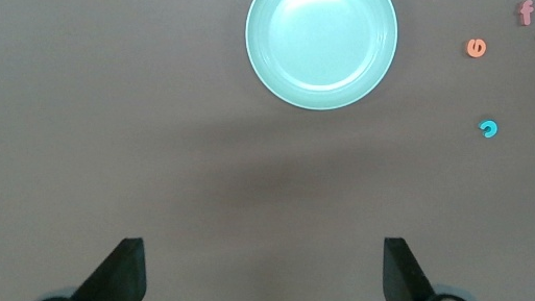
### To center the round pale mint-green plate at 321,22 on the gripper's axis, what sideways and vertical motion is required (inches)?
Right: 2.0 inches, up: 4.9 inches.

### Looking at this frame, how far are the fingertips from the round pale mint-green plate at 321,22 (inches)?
Around 16.1 inches.

